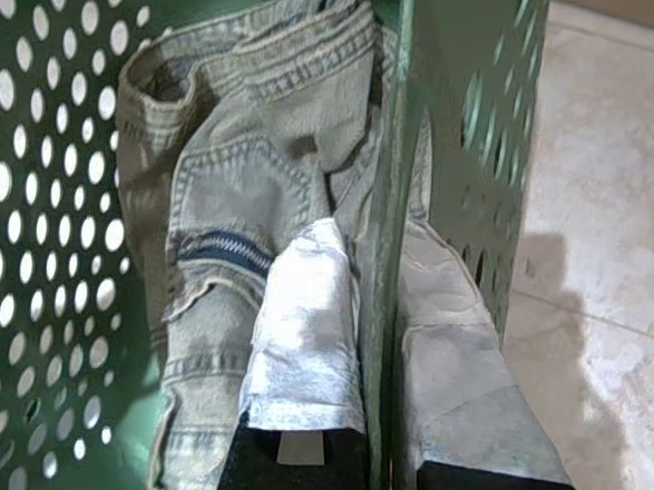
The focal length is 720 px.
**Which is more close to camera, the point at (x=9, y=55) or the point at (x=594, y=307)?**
the point at (x=9, y=55)

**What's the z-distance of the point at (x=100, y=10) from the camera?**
~302 millimeters

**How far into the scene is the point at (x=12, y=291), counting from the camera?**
~273 millimeters

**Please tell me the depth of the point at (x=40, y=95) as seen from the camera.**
~276 millimeters

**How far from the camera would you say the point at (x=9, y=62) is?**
~255 millimeters

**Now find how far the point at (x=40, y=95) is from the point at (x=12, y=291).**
~78 millimeters

